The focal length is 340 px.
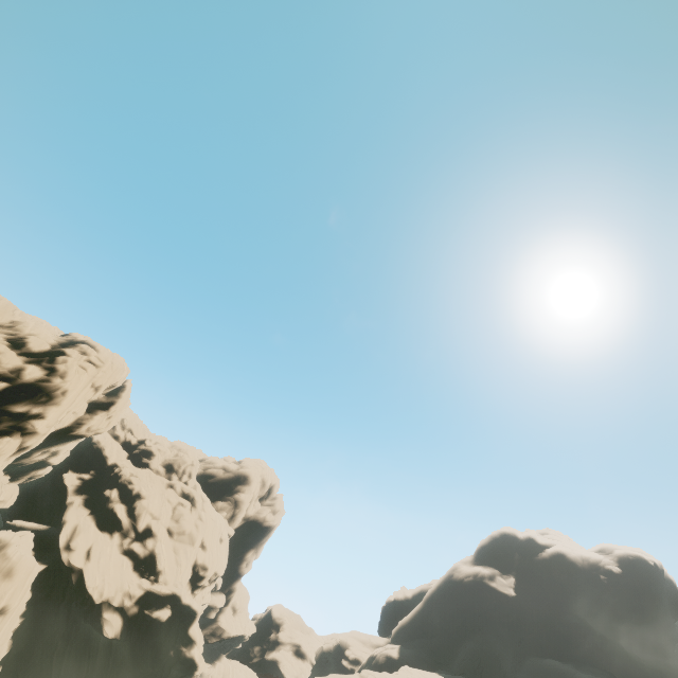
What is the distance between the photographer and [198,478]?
2928 inches

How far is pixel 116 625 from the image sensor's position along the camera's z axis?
118 feet

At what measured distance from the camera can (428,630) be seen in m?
66.7

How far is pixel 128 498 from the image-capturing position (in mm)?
49594

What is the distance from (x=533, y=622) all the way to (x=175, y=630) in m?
60.3

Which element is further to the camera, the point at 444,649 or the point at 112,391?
the point at 444,649

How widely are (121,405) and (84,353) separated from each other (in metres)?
9.16

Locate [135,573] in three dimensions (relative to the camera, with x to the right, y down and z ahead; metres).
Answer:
(-25.02, 28.79, 41.59)

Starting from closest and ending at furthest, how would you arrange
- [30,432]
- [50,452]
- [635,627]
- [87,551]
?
[30,432]
[87,551]
[50,452]
[635,627]

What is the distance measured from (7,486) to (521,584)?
3406 inches

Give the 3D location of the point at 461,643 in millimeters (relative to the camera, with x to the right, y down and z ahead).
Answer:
(21803, 54271, 60406)

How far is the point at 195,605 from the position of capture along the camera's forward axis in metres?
40.0

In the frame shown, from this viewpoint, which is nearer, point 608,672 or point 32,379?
point 32,379

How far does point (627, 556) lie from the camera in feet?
220

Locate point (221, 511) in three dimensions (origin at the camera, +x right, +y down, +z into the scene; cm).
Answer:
(-2439, 3586, 7062)

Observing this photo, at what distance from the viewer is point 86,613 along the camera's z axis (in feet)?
118

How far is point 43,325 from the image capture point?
57.2 metres

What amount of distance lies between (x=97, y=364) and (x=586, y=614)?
89777mm

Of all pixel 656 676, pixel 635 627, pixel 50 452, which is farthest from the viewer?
pixel 635 627

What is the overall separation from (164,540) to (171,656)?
44.3ft

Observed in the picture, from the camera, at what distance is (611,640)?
56.9 meters

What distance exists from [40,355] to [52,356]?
0.98 metres

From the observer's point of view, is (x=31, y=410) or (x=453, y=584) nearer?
(x=31, y=410)
